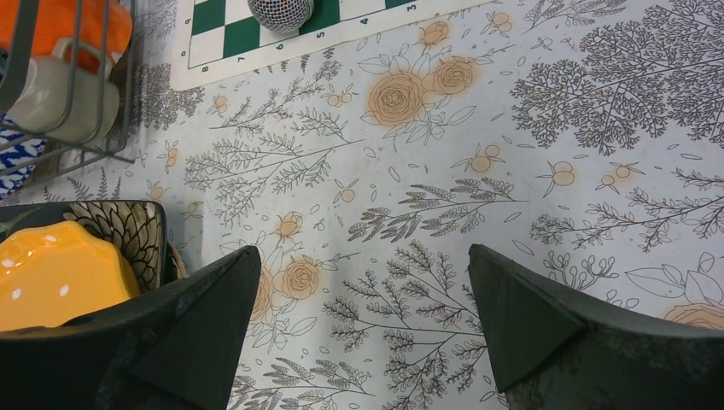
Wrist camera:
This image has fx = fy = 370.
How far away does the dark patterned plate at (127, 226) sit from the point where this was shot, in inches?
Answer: 10.6 in
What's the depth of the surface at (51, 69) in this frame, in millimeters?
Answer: 283 mm
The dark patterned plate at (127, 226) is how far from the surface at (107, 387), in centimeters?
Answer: 24.5 cm
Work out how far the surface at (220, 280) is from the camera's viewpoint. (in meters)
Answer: 0.109 m
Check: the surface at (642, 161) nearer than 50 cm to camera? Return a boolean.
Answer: true
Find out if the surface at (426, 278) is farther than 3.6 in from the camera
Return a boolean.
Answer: true
